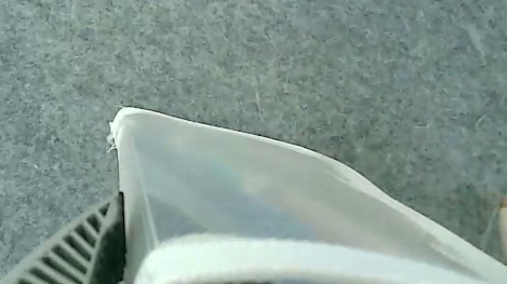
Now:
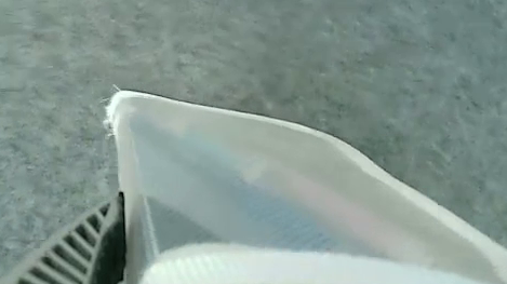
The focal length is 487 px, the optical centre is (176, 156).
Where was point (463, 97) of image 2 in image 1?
out of view
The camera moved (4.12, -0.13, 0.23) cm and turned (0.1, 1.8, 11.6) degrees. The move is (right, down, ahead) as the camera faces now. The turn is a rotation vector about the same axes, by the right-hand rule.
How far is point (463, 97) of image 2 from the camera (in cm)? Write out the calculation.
Same point in image 1: out of view, so can't triangulate
Depth ≈ 29.2 cm
